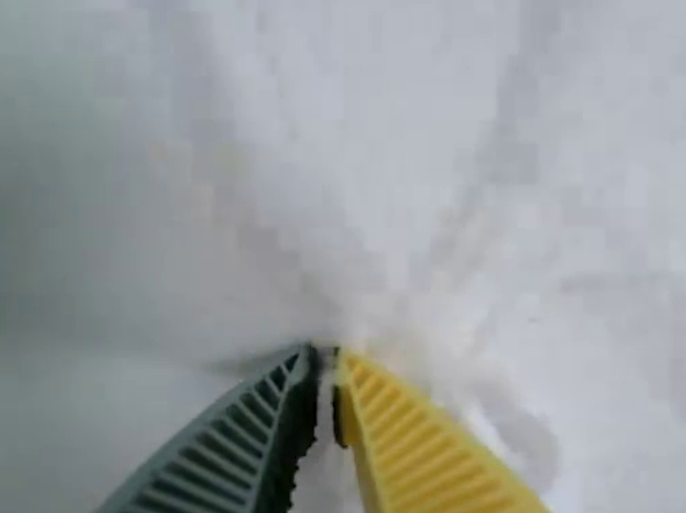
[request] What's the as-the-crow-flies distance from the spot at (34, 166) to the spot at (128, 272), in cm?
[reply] About 2.6 centimeters apart.
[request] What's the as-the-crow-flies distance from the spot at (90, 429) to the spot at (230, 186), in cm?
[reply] About 6.8 centimeters apart.
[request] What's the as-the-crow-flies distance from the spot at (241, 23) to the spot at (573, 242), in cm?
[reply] About 7.7 centimeters apart.
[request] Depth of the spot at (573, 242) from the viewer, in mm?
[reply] That's 125 millimeters.
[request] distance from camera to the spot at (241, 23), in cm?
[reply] Close to 10.5 centimeters.
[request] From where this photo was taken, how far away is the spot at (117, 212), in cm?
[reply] I'd say 11.9 centimeters.
